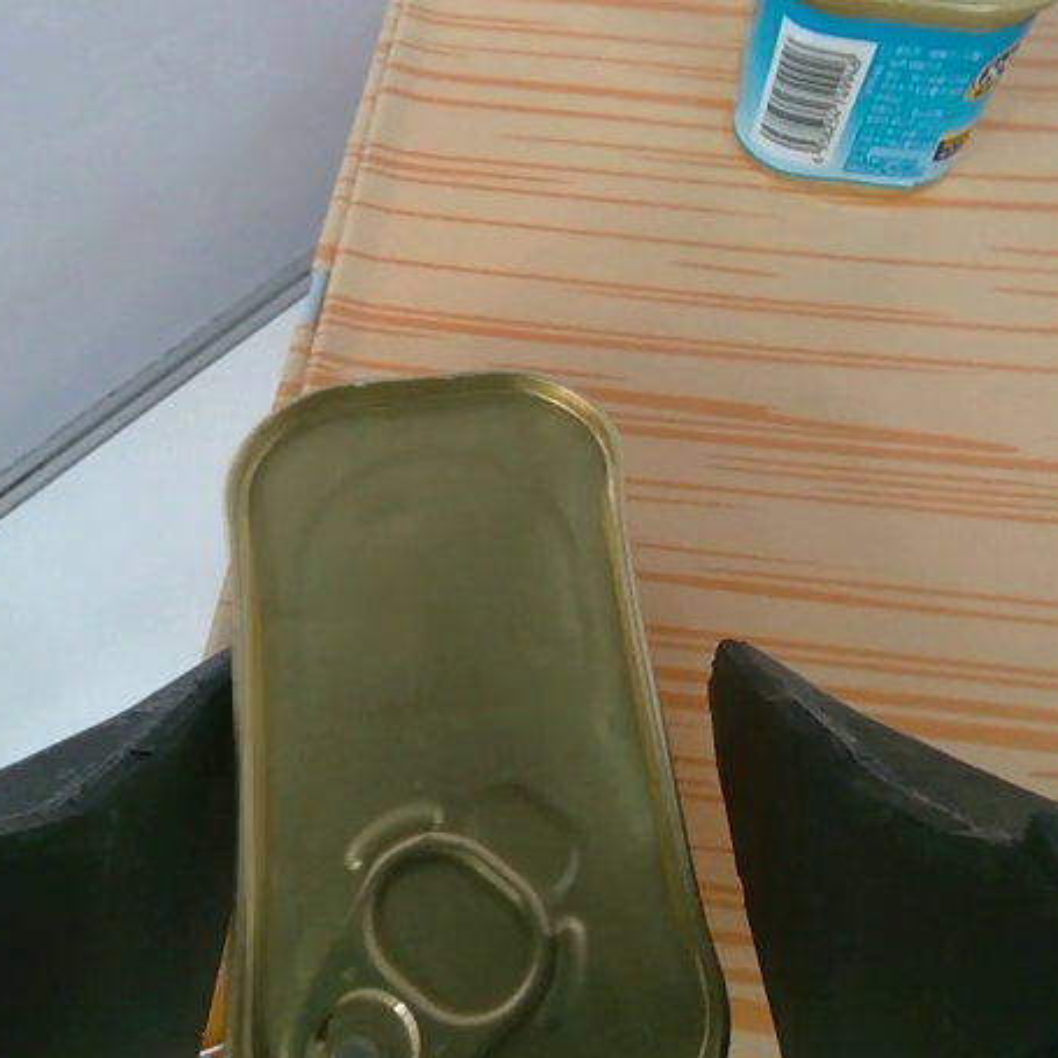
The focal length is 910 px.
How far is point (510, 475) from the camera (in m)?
0.127
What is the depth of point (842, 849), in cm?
9.1
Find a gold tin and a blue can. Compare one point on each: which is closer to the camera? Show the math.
Gold tin: pixel (470, 919), depth ≈ 10.5 cm
Blue can: pixel (861, 91), depth ≈ 17.6 cm
Depths: 10.5 < 17.6
Closer: gold tin
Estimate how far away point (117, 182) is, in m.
0.505
